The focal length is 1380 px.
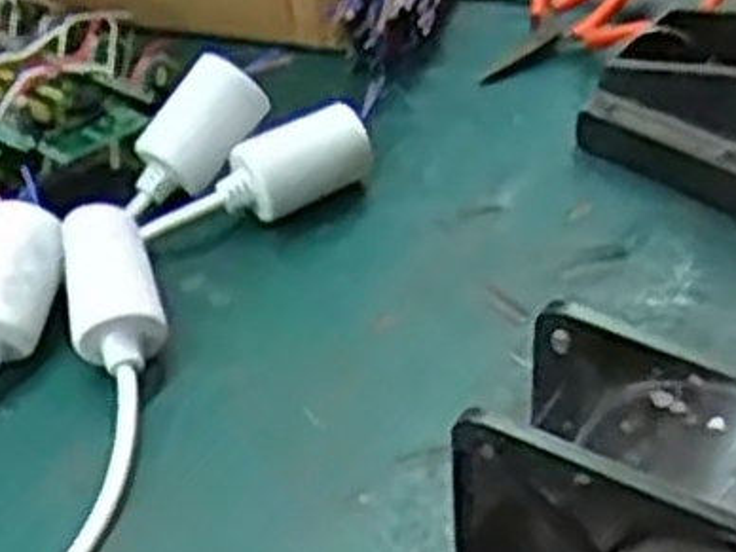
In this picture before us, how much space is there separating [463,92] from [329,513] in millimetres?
215

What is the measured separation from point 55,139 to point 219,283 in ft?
0.24

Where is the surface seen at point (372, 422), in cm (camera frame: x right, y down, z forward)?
(0.2, 4.5, 42.5)

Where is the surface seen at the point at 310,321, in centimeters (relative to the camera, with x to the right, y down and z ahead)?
(-1.9, 1.5, 46.4)

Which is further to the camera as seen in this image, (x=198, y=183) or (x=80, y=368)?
(x=198, y=183)

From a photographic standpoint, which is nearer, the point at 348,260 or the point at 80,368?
the point at 80,368

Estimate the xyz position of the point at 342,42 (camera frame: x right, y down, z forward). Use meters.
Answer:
(-0.009, -0.093, 0.565)

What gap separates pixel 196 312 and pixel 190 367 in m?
0.03

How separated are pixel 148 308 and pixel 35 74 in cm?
10.5

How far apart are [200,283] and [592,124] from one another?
15.6cm

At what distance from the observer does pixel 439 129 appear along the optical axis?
53.6 cm

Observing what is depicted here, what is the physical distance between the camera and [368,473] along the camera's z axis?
1.341 feet

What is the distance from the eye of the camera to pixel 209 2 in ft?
1.89

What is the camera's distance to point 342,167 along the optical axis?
1.605 ft

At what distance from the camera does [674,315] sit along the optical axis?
17.72 inches

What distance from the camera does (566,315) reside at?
0.29m

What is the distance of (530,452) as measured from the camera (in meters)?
0.26

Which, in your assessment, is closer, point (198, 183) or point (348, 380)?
point (348, 380)

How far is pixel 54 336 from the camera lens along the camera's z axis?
1.458 feet

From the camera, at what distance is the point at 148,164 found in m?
0.50

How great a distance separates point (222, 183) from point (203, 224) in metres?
0.02
